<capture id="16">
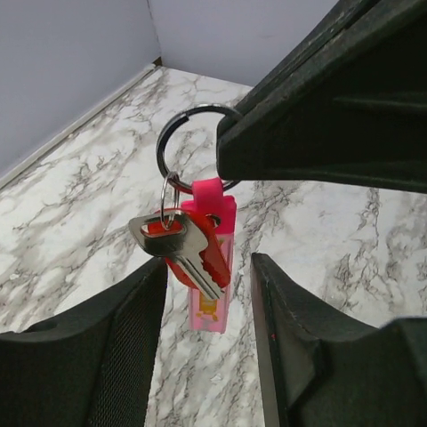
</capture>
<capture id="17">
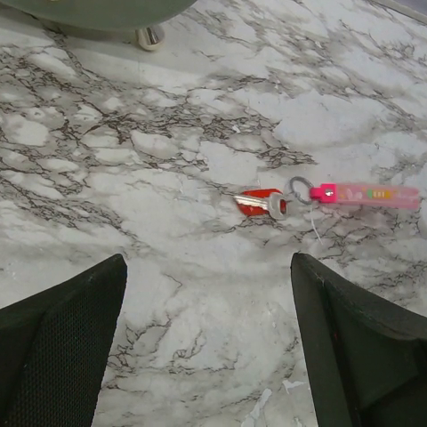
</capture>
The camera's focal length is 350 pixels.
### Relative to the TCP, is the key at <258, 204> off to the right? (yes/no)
Yes

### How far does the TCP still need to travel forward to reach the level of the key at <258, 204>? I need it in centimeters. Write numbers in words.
Thirteen centimetres

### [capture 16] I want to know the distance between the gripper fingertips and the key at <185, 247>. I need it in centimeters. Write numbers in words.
Four centimetres

